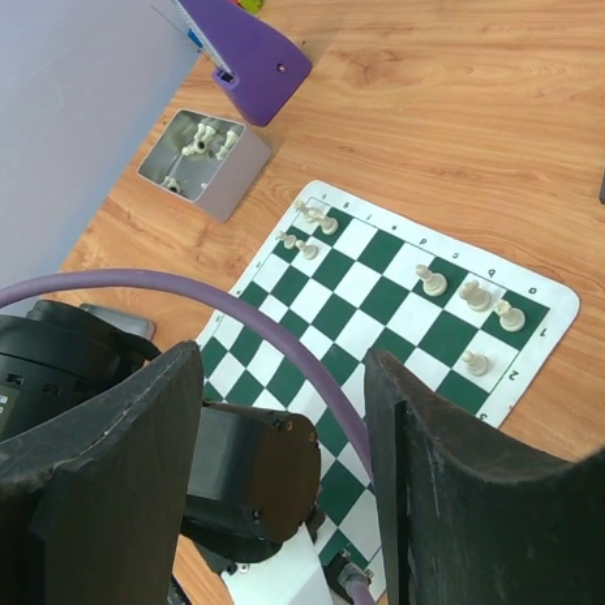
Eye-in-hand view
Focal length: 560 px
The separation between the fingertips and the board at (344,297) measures 0.373 metres.
